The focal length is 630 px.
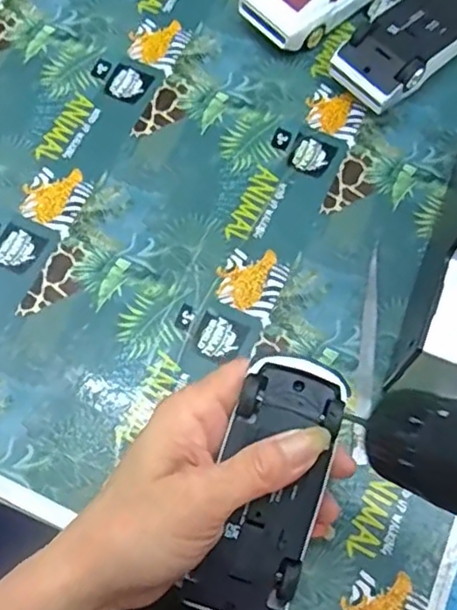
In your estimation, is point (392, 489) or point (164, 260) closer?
point (392, 489)

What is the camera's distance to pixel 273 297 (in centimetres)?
39.0

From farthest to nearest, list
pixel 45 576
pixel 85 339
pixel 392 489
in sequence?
pixel 85 339 → pixel 392 489 → pixel 45 576

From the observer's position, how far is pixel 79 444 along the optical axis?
35.6 cm

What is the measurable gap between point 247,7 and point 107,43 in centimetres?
10.6

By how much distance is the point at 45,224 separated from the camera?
16.18 inches

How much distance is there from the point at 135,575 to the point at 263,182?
0.853 ft

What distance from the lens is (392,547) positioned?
33.5cm

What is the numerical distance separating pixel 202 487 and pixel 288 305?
155mm

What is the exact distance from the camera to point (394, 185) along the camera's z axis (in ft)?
1.379

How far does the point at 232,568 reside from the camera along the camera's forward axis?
0.291m

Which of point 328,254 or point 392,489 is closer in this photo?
point 392,489

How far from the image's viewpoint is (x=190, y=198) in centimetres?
41.6

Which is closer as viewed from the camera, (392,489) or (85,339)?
(392,489)

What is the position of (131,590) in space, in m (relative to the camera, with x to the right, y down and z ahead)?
(-0.042, 0.123, 0.269)

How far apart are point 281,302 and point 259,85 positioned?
0.551 ft

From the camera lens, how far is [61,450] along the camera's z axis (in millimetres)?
355

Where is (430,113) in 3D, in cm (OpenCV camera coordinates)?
(14.3, -13.6, 44.4)

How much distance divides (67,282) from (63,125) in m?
0.120

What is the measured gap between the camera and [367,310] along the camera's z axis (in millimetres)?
383

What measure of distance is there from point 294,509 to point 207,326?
5.12 inches

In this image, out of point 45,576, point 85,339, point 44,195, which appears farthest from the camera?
point 44,195

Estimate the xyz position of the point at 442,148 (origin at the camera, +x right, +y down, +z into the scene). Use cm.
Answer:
(14.8, -10.8, 43.2)
